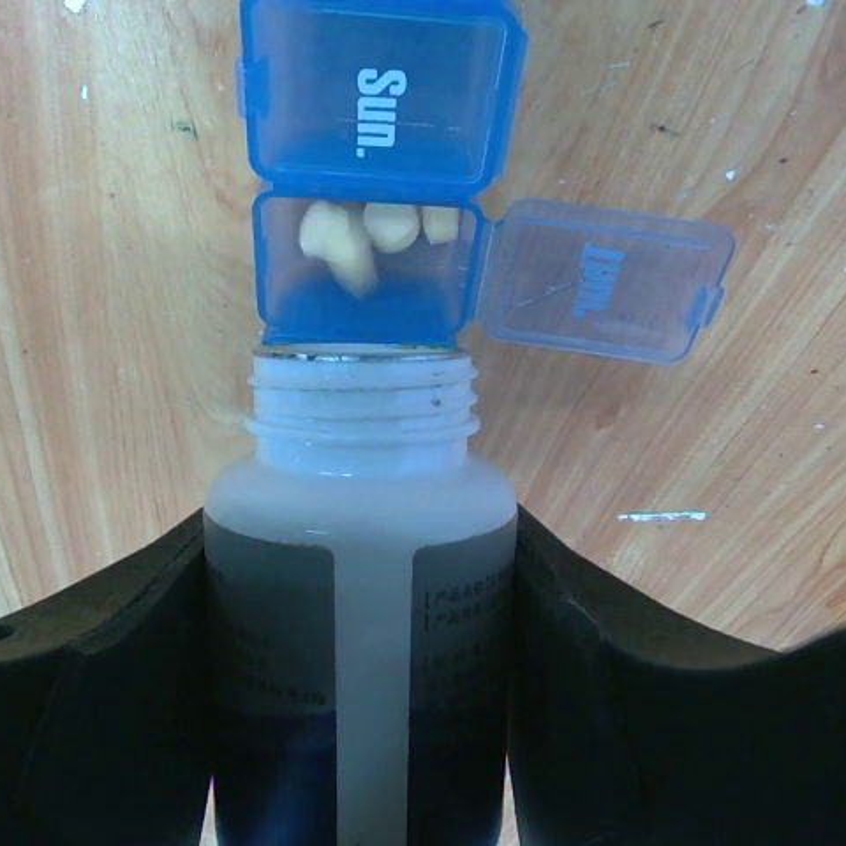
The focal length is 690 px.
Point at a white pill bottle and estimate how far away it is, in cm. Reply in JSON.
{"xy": [360, 536], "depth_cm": 8.9}
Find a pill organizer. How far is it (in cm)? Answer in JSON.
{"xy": [379, 101], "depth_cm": 9.8}
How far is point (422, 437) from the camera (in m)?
0.10
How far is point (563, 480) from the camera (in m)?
0.19
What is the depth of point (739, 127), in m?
0.12
